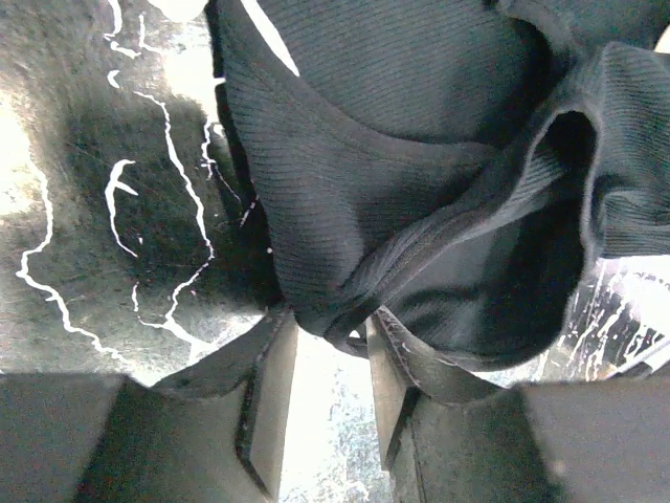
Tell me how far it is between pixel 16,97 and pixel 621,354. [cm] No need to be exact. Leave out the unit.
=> 44
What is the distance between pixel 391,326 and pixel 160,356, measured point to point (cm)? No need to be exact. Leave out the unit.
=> 8
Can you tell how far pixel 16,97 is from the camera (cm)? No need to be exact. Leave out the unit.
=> 9
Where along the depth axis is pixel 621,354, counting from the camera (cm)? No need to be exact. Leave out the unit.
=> 36
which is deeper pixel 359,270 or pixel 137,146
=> pixel 359,270
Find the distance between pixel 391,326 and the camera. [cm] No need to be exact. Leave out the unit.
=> 11
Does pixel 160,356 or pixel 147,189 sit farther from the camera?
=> pixel 160,356
